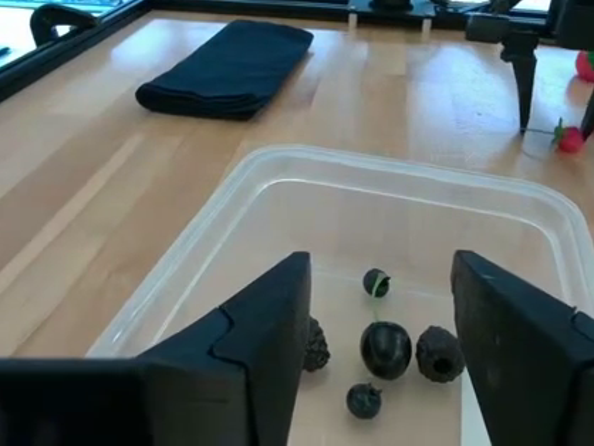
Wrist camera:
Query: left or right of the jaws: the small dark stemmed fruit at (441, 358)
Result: Right
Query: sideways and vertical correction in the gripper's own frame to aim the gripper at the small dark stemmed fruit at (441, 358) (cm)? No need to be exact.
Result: 4 centimetres right, 9 centimetres down
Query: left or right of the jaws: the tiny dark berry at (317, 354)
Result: Left
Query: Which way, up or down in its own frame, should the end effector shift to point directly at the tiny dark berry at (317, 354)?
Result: Down
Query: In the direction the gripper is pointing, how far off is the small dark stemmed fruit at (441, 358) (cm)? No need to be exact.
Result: 8 centimetres
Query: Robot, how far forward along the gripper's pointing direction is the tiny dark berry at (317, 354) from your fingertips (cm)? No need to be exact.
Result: 9 centimetres
